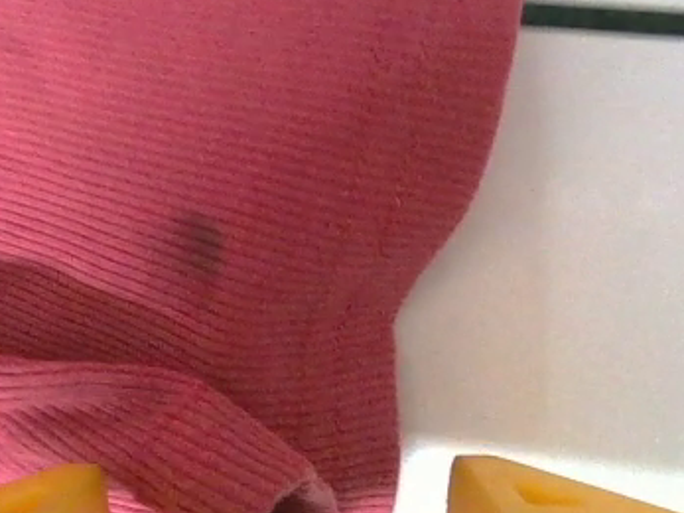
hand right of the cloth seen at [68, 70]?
yes

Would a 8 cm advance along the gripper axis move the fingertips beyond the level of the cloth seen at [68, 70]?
yes

